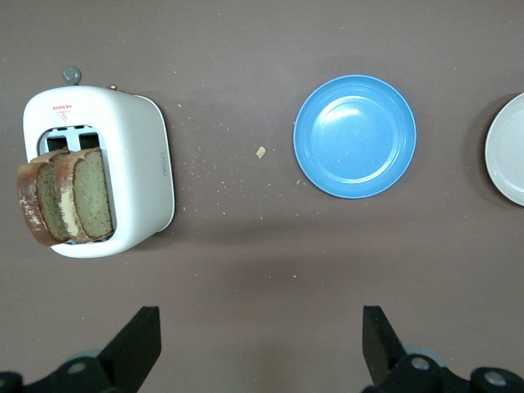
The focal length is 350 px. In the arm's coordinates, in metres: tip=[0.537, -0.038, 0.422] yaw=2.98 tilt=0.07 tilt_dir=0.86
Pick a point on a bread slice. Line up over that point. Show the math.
Bread slice: at (81, 180)
Going straight down, the gripper lands at: (287, 182)
Offset right in the image ≈ -0.225 m
Offset up in the image ≈ 0.038 m
Image right, in the arm's axes = (cos(yaw), sin(yaw)) = (cos(2.98), sin(2.98)) = (-0.987, 0.161)
Image up, in the arm's axes = (-sin(yaw), cos(yaw)) = (-0.161, -0.987)
Move = offset right · image right + offset up · image up = -0.225 · (-0.987, 0.161) + 0.038 · (-0.161, -0.987) = (0.216, -0.074) m
New position = tip + move = (0.537, -0.038) + (0.216, -0.074) = (0.753, -0.112) m
Distance to move = √(0.216² + (-0.074)²) = 0.228 m
Lined up before the move (within 0.02 m)? 0.228 ≥ 0.02, so no
